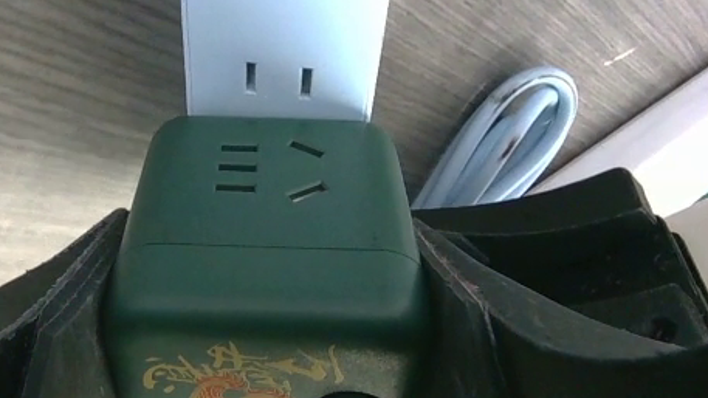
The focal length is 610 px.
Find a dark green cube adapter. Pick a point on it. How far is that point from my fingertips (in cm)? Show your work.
Where the fingertips would meet: pixel (266, 223), depth ~ 14.9 cm
Dark green cube adapter: pixel (267, 322), depth ~ 9.8 cm
Ahead = object depth - fingertip depth = 9.8 - 14.9 = -5.1 cm
Right of the fingertips ~ 0.1 cm
Down from the fingertips ~ 1.0 cm
Total distance = sqrt(ahead**2 + right**2 + down**2) = sqrt((-5.1)**2 + 0.1**2 + 1.0**2) = 5.2 cm
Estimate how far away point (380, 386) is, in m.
0.104
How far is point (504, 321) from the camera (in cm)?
7.8
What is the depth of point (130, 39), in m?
0.159
